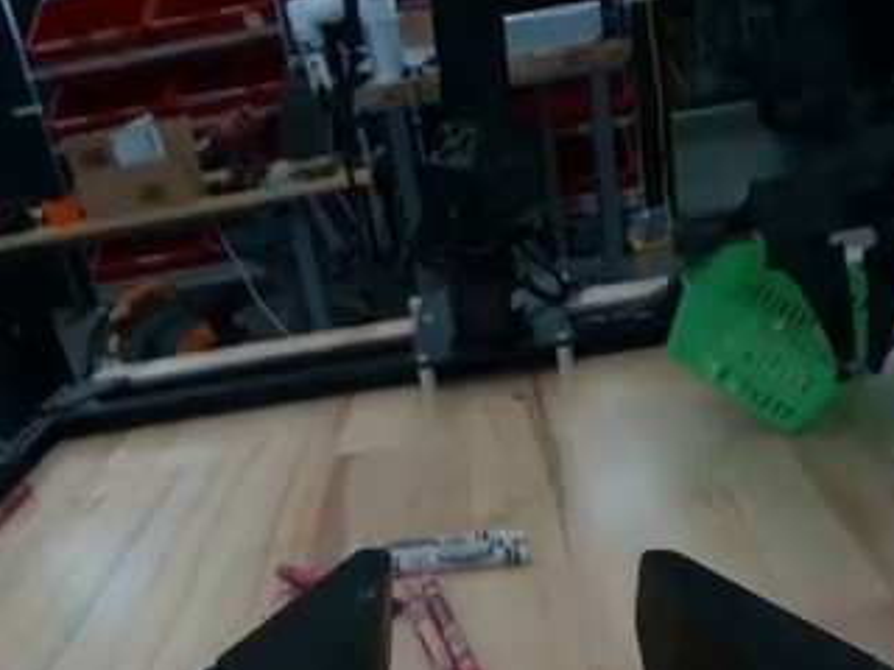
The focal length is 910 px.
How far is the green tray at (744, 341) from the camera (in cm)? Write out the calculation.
True span ≈ 10.8 cm
Edges: (688, 273), (822, 407)
Apparent span = √((822 − 688)² + (407 − 273)²) = 190 px
Depth = focal length × true span / apparent span = 910 × 10.8 / 190 = 51.7 cm
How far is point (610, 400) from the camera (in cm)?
61.9
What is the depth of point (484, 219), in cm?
64.9
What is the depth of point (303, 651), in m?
0.077
